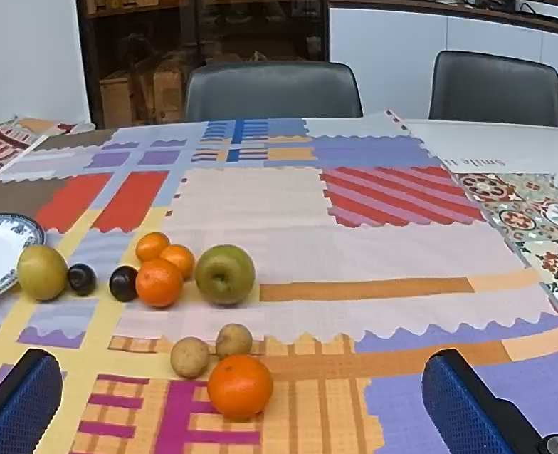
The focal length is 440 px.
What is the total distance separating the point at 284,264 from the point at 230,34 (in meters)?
1.24

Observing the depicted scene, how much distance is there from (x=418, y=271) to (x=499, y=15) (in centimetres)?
124.5

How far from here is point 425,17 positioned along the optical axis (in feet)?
3.97

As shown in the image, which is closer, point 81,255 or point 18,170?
point 81,255

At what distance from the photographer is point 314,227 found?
473 mm

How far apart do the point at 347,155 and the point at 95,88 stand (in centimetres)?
113.4

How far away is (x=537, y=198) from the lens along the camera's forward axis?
0.54 m

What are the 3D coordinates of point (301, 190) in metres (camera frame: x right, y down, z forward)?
(0.028, -0.046, 0.553)

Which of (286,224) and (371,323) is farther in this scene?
(286,224)

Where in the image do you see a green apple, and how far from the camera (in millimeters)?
(225, 274), 339 millimeters

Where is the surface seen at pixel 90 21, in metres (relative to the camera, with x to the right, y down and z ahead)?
(-0.643, -0.716, 1.299)

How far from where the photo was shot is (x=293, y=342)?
32.0 centimetres

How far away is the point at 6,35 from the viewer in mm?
1512

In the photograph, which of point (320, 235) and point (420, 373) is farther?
point (320, 235)

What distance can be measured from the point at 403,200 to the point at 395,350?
0.855ft

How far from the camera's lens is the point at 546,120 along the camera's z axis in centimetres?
94.9

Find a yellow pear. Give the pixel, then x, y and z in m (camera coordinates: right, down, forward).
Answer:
[42,273], at (-0.203, 0.041, 0.338)

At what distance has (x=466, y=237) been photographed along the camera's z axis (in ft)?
1.47

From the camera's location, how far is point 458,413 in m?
0.09
